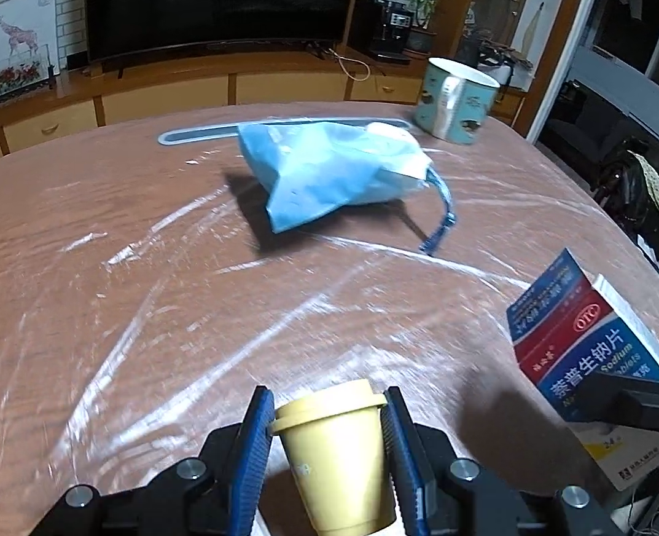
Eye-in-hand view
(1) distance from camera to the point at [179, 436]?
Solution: Estimated at 5.6in.
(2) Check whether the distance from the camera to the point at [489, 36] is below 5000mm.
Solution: Yes
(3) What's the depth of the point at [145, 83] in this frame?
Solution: 51.2in from the camera.
